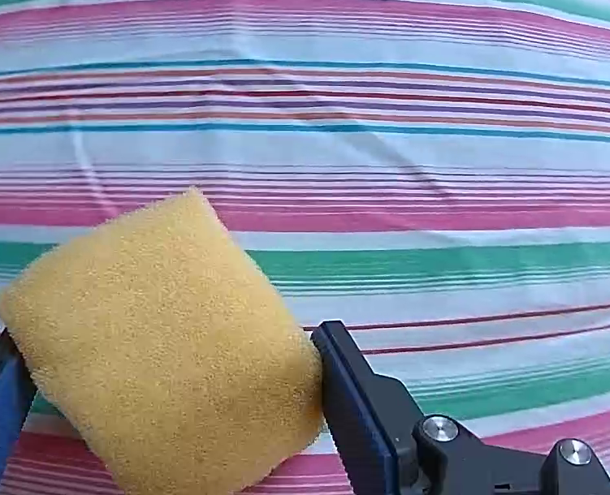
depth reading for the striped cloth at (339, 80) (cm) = 18.9
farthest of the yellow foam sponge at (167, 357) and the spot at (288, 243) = spot at (288, 243)
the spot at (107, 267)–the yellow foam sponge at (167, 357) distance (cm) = 2.3
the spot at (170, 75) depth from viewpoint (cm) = 18.1
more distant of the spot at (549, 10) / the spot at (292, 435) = spot at (549, 10)
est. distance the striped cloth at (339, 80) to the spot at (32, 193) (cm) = 12.4
